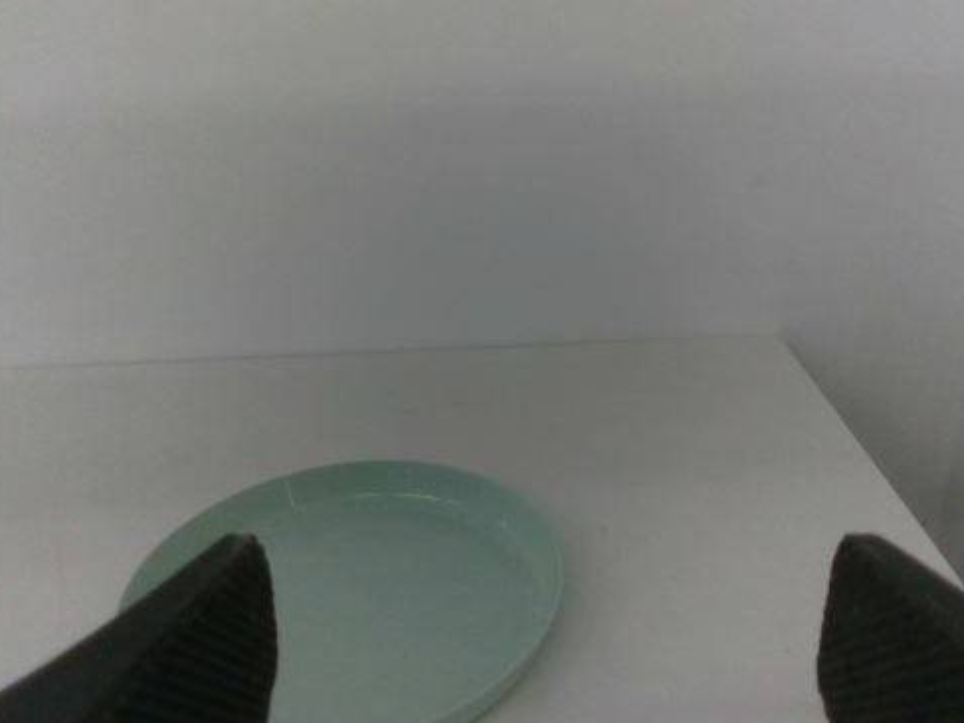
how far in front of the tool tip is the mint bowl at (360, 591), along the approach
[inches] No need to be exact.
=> 10
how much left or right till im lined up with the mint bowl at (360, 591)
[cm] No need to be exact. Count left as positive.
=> +7
